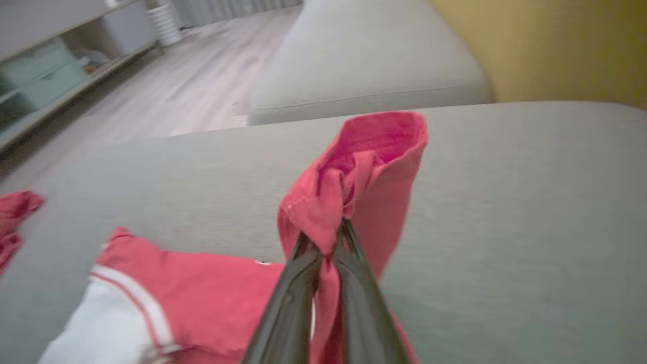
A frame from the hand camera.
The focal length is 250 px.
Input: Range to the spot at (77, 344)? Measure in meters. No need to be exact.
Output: The camera is 0.21 meters from the spot at (77, 344).
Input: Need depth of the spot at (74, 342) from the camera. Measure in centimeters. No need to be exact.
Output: Around 21 centimeters.
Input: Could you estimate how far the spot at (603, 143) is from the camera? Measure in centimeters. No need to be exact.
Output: 28 centimeters or so.
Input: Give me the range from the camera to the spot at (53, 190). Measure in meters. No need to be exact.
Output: The camera is 0.44 meters from the spot at (53, 190).
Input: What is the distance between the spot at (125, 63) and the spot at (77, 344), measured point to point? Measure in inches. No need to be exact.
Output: Looks like 135 inches.
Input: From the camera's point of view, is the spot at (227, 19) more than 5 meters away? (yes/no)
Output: No
